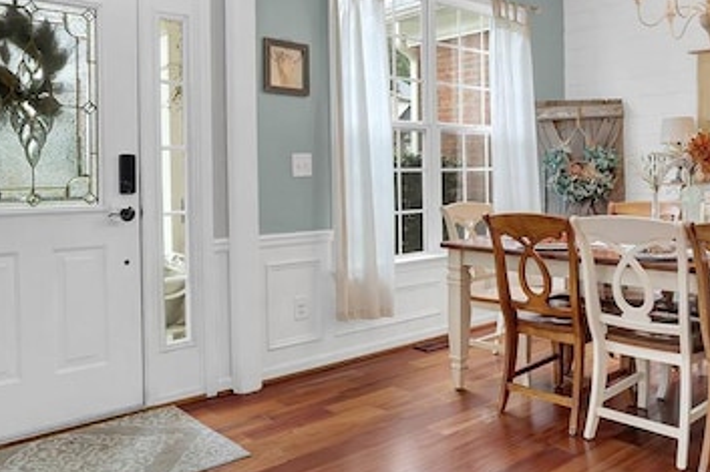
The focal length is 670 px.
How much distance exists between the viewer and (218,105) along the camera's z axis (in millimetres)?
3507

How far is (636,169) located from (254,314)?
11.2 ft

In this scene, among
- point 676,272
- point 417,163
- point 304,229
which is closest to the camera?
point 676,272

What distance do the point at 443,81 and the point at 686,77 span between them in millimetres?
1904

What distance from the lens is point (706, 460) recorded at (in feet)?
8.15

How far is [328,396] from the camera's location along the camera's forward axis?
3.57 meters

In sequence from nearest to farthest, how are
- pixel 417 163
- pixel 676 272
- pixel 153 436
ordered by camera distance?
pixel 676 272 < pixel 153 436 < pixel 417 163

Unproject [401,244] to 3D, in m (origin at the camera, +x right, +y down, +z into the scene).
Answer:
(0.33, 0.05, 4.70)

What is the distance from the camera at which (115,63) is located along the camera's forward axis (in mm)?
3187

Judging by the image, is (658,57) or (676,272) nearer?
(676,272)

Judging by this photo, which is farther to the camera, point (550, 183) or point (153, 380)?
point (550, 183)

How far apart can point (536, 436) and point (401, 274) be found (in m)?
1.82

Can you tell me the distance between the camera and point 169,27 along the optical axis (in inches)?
132

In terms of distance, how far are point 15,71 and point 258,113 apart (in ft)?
4.03

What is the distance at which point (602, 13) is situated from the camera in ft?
17.7

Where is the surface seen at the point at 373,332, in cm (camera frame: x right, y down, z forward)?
(12, 61, 437)

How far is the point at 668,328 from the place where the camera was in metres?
2.59

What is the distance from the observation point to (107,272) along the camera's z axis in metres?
3.25

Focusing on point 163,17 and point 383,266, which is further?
point 383,266

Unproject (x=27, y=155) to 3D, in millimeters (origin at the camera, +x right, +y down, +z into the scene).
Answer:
(-1434, -361, 3012)

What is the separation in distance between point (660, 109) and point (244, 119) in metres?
3.43

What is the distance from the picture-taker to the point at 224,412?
11.1 ft

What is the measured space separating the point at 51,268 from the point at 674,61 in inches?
179
